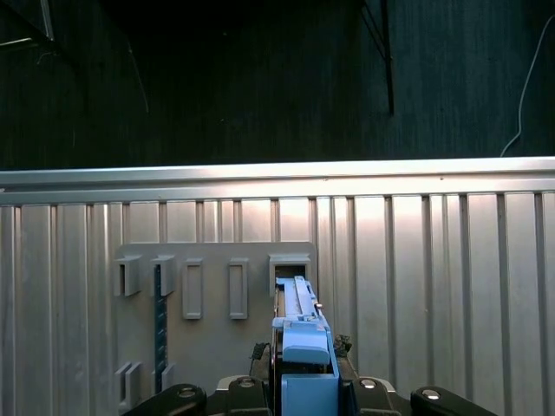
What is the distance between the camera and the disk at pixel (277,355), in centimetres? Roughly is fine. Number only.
14
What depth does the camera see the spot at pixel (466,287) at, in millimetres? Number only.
357
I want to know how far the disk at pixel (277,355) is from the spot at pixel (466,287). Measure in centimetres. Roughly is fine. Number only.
30
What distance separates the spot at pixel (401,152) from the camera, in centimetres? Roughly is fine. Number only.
115
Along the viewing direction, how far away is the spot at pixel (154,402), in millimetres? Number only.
95
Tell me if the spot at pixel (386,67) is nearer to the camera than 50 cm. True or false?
false
